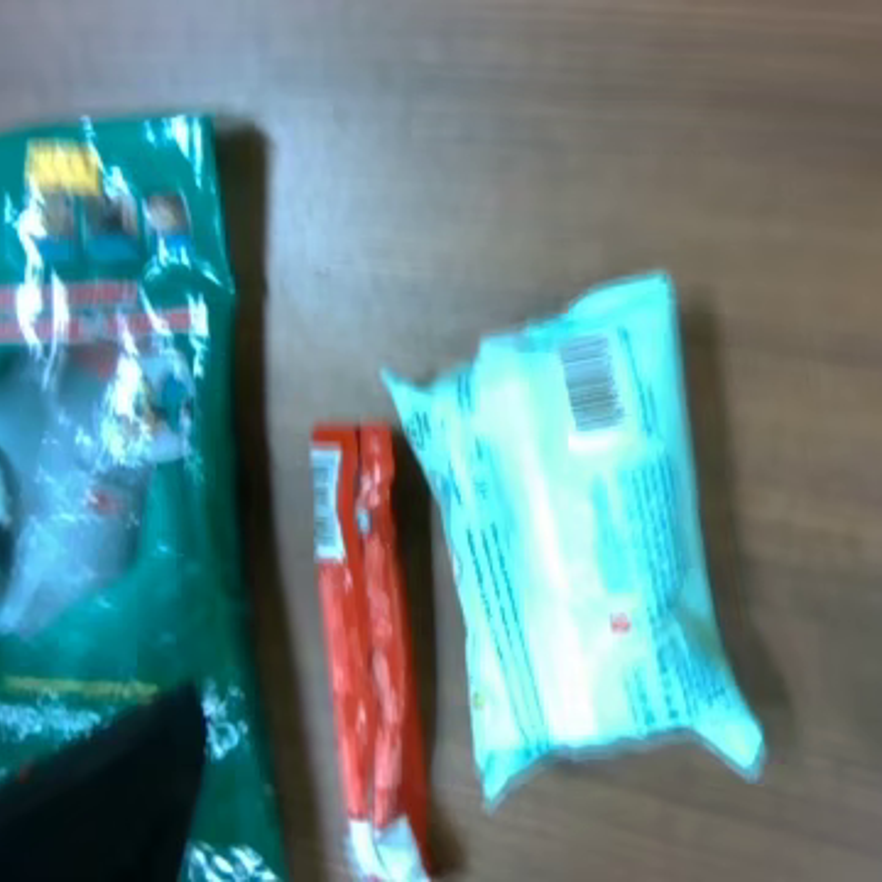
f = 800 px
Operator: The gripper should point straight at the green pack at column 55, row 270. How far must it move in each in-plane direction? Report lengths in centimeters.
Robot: 15.4 cm to the left, 1.8 cm up
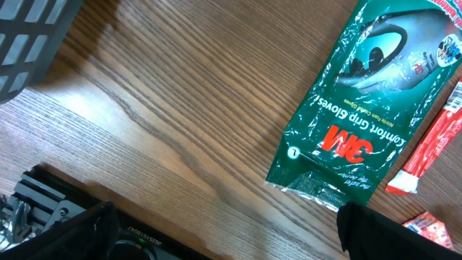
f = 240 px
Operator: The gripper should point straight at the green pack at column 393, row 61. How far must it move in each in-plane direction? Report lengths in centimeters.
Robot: 16.5 cm to the right, 3.2 cm up
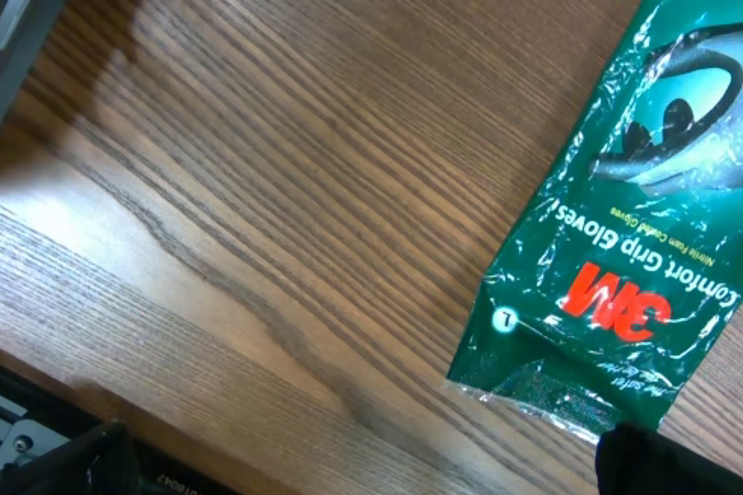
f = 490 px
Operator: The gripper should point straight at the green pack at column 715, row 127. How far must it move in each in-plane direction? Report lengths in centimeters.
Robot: 16.5 cm to the right, 3.2 cm up
